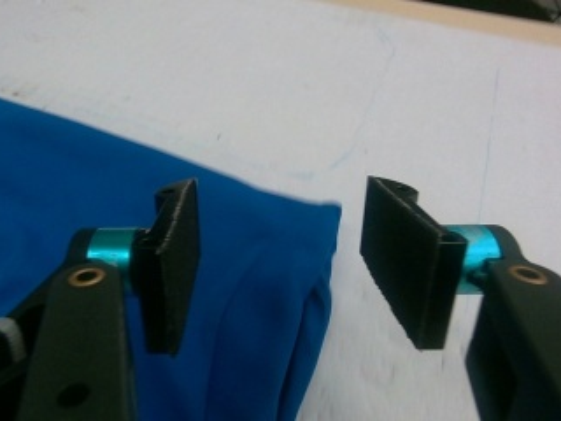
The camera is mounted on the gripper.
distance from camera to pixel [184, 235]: 92 millimetres
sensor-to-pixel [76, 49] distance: 286 millimetres
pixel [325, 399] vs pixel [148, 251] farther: Pixel [325, 399]
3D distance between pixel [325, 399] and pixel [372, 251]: 68 millimetres
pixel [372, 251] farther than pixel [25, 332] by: 46 millimetres
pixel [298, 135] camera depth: 231 millimetres
